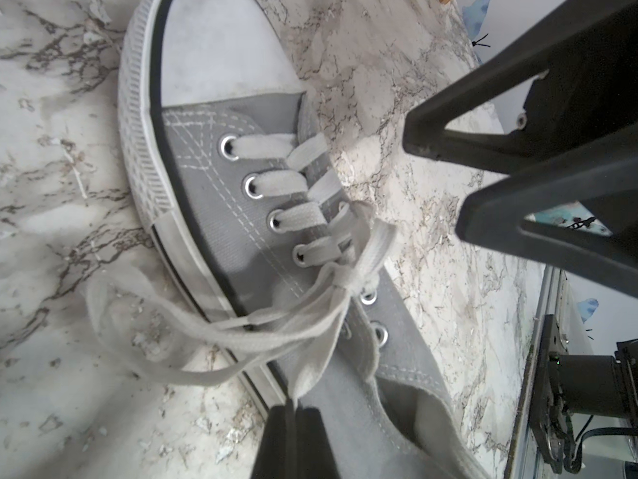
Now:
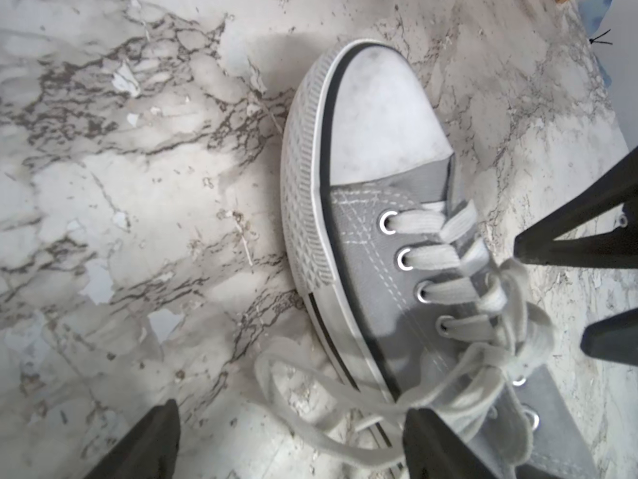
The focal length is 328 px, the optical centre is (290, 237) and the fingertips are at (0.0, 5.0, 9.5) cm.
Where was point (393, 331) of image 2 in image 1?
[244, 261]
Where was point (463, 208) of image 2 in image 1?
[311, 137]
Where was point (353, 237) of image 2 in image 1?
[190, 161]
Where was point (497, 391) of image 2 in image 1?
[343, 306]
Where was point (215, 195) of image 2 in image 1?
[36, 119]
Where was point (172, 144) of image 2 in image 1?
out of view
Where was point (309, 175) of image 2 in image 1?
[138, 95]
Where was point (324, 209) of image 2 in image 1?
[156, 131]
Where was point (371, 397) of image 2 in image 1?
[220, 323]
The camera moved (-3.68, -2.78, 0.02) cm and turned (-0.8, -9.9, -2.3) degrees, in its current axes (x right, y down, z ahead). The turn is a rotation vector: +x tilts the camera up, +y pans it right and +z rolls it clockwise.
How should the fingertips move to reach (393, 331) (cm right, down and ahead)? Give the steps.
In image 1: (244, 261)
Lens distortion: small
Without the rotation = (244, 261) rotated by (0.8, 9.9, 2.3) degrees = (300, 255)
Shift in x = 300 - 393 = -93 px
Pixels from centre = 300 - 290 = 10 px
Depth = (focal length * move right - pixels from centre * move ahead) / shift = (328 * (-3.68) - 10 * 0.02) / (-93) = (-1207.04 - 0.2) / (-93) = -1207.24 / (-93) = 13.0 cm
Right of the camera ≈ 4.1 cm
Down from the camera ≈ 3.5 cm
Offset = (right, down, depth) - fingertips = (4.1, 3.5, 13.0) - (0.0, 5.0, 9.5) = (4.1, -1.5, 3.5) cm
Would closing now pinch that exact spot? no
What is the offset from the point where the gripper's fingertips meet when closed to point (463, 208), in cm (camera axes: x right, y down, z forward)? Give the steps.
In image 1: (311, 137)
Lens distortion: small
Without the rotation = (311, 137) rotated by (0.8, 9.9, 2.3) degrees = (374, 131)
Shift in x = 374 - 463 = -89 px
Pixels from centre = 374 - 290 = 84 px
Depth = (focal length * move right - pixels from centre * move ahead) / shift = (328 * (-3.68) - 84 * 0.02) / (-89) = (-1207.04 - 1.68) / (-89) = -1208.72 / (-89) = 13.6 cm
Right of the camera = (x - centre x) * depth / focal length = (463 - 290) * 13.6 / 328 = 7.2 cm
Down from the camera = (y - centre y) * depth / focal length = (208 - 237) * 13.6 / 328 = -1.2 cm
Offset = (right, down, depth) - fingertips = (7.2, -1.2, 13.6) - (0.0, 5.0, 9.5) = (7.2, -6.2, 4.1) cm
Would closing now pinch that exact spot? no
